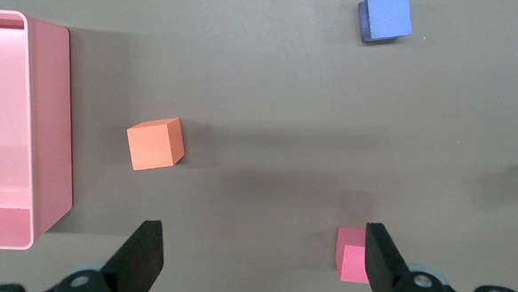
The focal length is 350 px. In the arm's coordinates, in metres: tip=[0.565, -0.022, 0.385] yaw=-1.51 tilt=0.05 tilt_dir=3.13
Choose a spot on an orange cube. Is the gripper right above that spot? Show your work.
Orange cube: pixel (155, 141)
Where the gripper would land: (281, 106)
Error right in the image ≈ -0.182 m
Error up in the image ≈ -0.037 m
Image right, in the arm's axes = (cos(yaw), sin(yaw)) = (cos(-1.51), sin(-1.51)) = (0.061, -0.998)
Image up, in the arm's axes = (-sin(yaw), cos(yaw)) = (0.998, 0.061)
Move = error right × image right + error up × image up = -0.182 × (0.061, -0.998) + (-0.037) × (0.998, 0.061) = (-0.048, 0.179) m
Target = tip + move = (0.565, -0.022) + (-0.048, 0.179) = (0.517, 0.157) m
Length of the move = √((-0.048)² + 0.179²) = 0.185 m
Lined up (within 0.02 m)? 0.185 ≥ 0.02, so no
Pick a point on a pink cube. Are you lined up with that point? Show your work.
Pink cube: pixel (350, 251)
Where the gripper would land: (281, 106)
Error right in the image ≈ 0.099 m
Error up in the image ≈ -0.214 m
Image right, in the arm's axes = (cos(yaw), sin(yaw)) = (cos(-1.51), sin(-1.51)) = (0.061, -0.998)
Image up, in the arm's axes = (-sin(yaw), cos(yaw)) = (0.998, 0.061)
Move = error right × image right + error up × image up = 0.099 × (0.061, -0.998) + (-0.214) × (0.998, 0.061) = (-0.208, -0.112) m
Target = tip + move = (0.565, -0.022) + (-0.208, -0.112) = (0.357, -0.134) m
Length of the move = √((-0.208)² + (-0.112)²) = 0.236 m
Lined up (within 0.02 m)? 0.236 ≥ 0.02, so no
